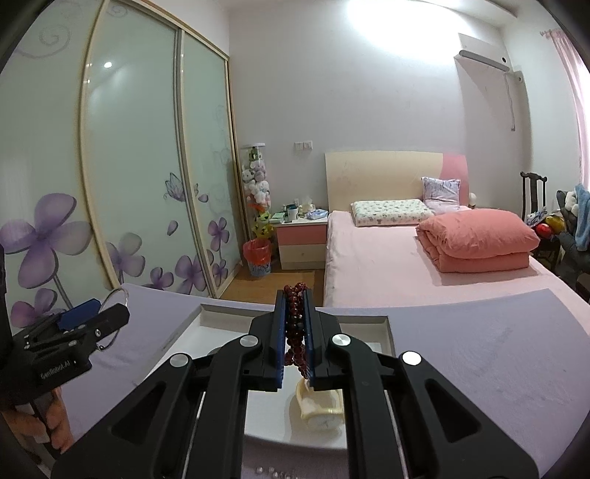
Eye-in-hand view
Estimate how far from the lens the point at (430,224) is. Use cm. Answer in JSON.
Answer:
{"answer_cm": 116.9}
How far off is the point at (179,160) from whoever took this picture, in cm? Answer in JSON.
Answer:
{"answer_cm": 134.8}
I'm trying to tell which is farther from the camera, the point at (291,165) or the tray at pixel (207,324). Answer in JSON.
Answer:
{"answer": "point at (291,165)"}
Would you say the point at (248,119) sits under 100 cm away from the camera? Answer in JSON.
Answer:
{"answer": false}
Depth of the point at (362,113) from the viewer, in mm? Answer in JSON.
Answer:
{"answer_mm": 1846}
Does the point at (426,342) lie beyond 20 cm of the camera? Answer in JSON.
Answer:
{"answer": true}
